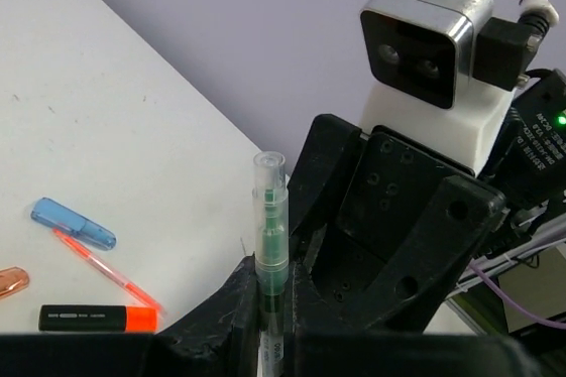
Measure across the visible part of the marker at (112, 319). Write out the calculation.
Actual span ≈ 10.4 cm
Edges: (39, 319), (156, 319)
Span in the image = 156 − 39 = 117 px
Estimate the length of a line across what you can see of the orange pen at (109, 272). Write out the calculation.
Actual span ≈ 14.2 cm
Edges: (53, 230), (164, 313)
Span in the image = √((164 − 53)² + (313 − 230)²) = 139 px
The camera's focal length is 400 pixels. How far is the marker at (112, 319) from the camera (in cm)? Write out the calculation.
Distance = focal length × actual span / span in the image = 400 × 10.4 / 117 = 35.6 cm
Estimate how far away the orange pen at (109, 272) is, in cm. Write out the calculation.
Distance = focal length × actual span / span in the image = 400 × 14.2 / 139 = 40.9 cm
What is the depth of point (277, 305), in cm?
12.5
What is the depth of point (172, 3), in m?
0.676
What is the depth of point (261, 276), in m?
0.122
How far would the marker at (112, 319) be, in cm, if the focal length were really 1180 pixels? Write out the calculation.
Distance = focal length × actual span / span in the image = 1180 × 10.4 / 117 = 104.9 cm
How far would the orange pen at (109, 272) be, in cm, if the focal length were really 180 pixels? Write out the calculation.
Distance = focal length × actual span / span in the image = 180 × 14.2 / 139 = 18.4 cm
